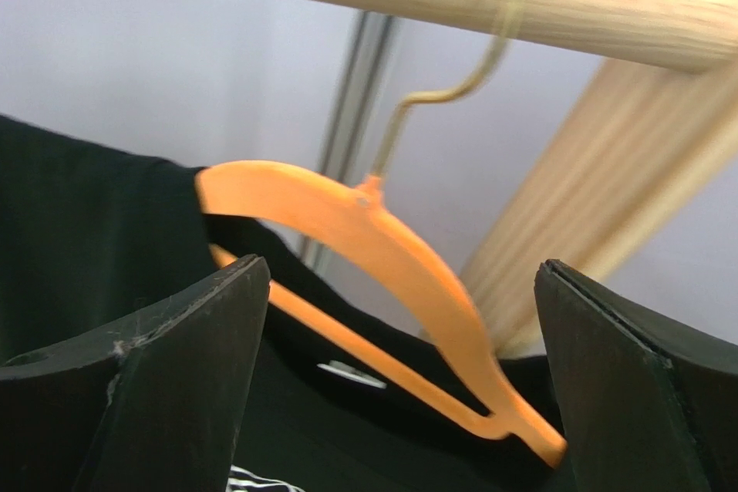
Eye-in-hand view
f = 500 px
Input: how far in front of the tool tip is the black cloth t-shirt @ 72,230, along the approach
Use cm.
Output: Something like 3.6 cm.
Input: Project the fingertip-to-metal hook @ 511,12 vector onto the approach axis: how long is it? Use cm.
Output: Estimated 0.6 cm.
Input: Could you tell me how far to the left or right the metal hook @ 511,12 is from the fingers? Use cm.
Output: About 2.1 cm right.
